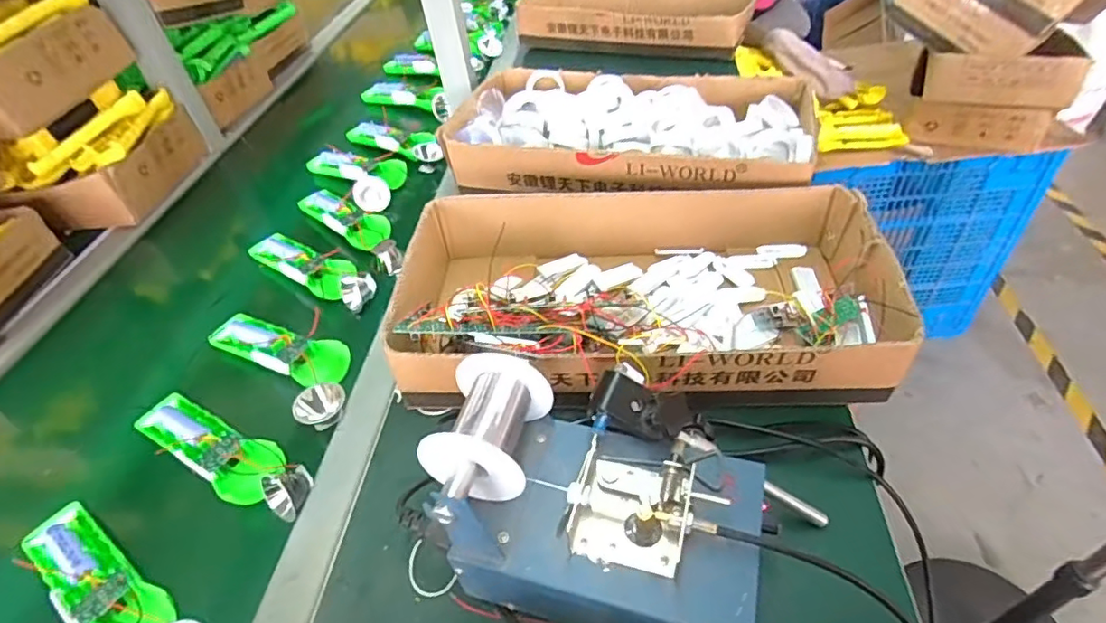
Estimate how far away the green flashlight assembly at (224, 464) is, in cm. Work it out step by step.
Opposite edges: (138, 418), (304, 502)
Physical size ≈ 15.6 cm
Size in the image = √((304 - 138)² + (502 - 418)²) = 186 px
Focal length ≈ 560 px
Depth = focal length × physical size / size in the image = 560 × 15.6 / 186 = 47.0 cm
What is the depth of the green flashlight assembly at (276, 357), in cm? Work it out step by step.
Opposite edges: (227, 320), (339, 419)
Physical size ≈ 14.4 cm
Size in the image = √((339 - 227)² + (419 - 320)²) = 149 px
Depth = focal length × physical size / size in the image = 560 × 14.4 / 149 = 54.1 cm
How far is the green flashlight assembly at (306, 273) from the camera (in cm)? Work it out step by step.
Opposite edges: (250, 247), (374, 296)
Physical size ≈ 15.3 cm
Size in the image = √((374 - 250)² + (296 - 247)²) = 133 px
Depth = focal length × physical size / size in the image = 560 × 15.3 / 133 = 64.4 cm
